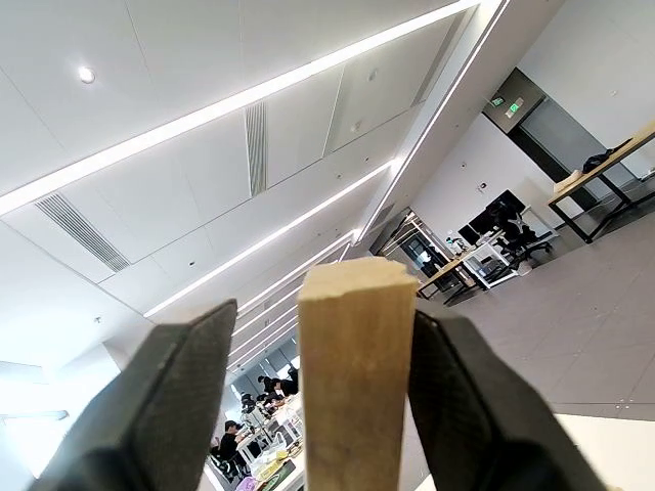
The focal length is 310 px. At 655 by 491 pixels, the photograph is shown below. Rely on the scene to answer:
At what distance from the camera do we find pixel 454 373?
0.217 feet

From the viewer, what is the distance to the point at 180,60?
158.8 cm

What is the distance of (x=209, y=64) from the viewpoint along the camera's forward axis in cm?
169.3

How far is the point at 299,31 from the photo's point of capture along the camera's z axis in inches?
72.99

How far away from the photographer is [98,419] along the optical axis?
52 millimetres

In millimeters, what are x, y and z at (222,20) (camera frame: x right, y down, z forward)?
(-500, -1269, 1561)

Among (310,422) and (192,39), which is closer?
(310,422)

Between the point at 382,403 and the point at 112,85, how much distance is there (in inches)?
77.58

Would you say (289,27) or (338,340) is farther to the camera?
(289,27)

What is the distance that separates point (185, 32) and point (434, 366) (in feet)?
6.500

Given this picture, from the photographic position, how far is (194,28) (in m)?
1.511

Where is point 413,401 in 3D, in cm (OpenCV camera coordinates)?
(2.6, 3.6, 8.7)

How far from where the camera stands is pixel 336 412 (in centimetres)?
7.9

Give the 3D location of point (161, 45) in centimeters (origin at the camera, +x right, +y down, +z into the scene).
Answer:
(-76.8, -108.7, 148.0)

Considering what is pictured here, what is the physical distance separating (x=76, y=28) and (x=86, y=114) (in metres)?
0.386

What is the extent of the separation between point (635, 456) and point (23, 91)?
2.149 m

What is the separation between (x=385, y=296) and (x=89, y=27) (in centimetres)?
184.3

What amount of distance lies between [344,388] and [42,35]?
183.4 centimetres

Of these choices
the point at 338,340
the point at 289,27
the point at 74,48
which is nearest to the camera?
the point at 338,340

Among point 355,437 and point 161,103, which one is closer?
point 355,437

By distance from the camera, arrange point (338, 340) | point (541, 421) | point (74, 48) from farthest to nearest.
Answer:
point (74, 48) > point (338, 340) > point (541, 421)

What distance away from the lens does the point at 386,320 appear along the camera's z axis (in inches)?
2.94

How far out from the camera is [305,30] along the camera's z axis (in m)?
1.882
